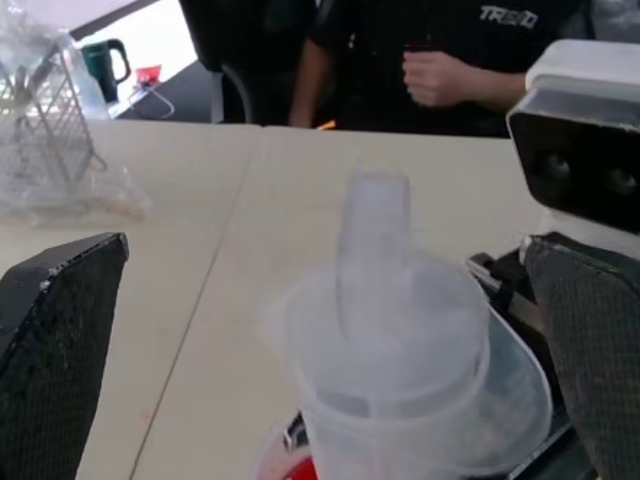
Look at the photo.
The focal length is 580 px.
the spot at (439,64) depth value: 91 cm
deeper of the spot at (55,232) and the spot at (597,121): the spot at (55,232)
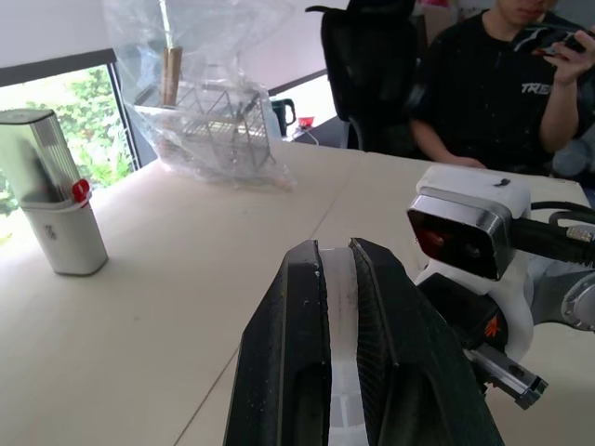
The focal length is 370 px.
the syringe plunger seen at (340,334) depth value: 9 cm
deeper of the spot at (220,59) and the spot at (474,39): the spot at (474,39)
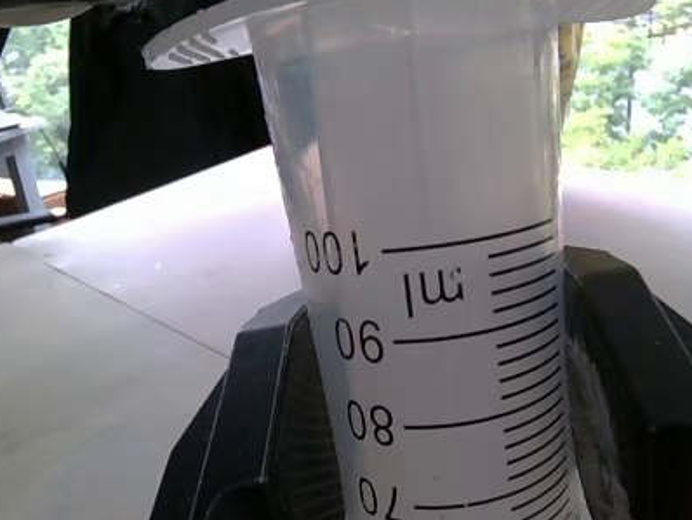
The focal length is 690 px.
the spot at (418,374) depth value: 8 cm
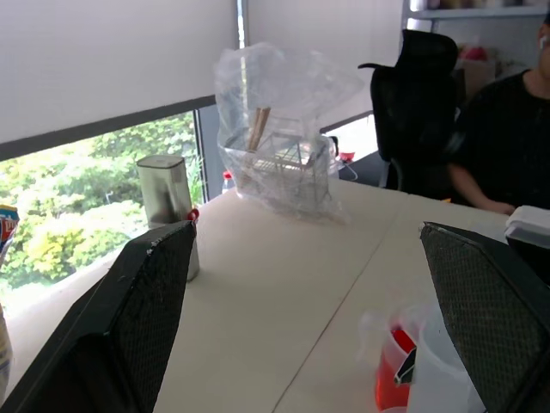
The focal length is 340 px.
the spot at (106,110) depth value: 75 cm
